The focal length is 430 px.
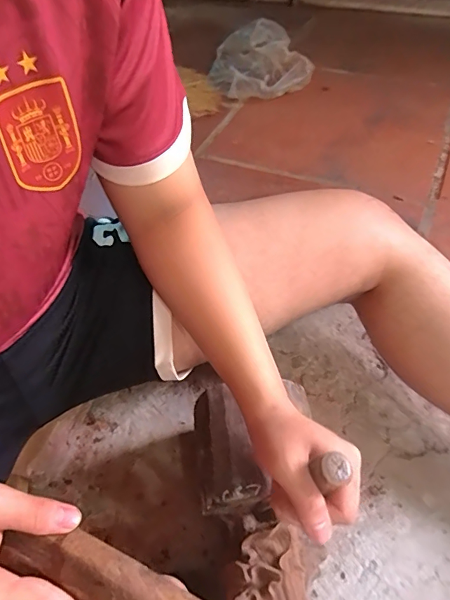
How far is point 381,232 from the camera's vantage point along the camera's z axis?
502mm

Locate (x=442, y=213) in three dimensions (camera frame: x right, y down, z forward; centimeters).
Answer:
(40.5, -16.1, 79.4)

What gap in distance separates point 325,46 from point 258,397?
4.674 feet

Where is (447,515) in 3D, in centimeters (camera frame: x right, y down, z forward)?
(24.5, 23.7, 46.7)

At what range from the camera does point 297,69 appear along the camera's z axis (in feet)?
3.379

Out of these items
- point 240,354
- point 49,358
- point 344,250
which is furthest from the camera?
point 344,250

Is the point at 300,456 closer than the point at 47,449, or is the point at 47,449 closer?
the point at 300,456

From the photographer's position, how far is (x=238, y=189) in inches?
33.65

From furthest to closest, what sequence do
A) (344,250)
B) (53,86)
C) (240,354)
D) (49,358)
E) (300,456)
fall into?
(344,250), (49,358), (240,354), (300,456), (53,86)

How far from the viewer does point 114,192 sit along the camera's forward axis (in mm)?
409

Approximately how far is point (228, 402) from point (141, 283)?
0.530 ft

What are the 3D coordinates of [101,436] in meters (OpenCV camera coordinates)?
(-0.163, 0.180, 0.561)

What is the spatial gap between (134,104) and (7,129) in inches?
3.98

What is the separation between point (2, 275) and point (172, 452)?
331 mm

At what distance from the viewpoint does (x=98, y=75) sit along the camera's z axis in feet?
0.918

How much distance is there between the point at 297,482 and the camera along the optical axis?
300 millimetres

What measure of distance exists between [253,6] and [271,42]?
534mm

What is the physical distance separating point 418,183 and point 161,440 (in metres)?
0.689

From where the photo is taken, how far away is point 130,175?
14.39 inches

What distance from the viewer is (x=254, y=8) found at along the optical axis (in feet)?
4.659

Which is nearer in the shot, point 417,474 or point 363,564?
point 363,564

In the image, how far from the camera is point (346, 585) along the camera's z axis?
43.2 centimetres

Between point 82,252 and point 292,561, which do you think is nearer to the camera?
point 292,561
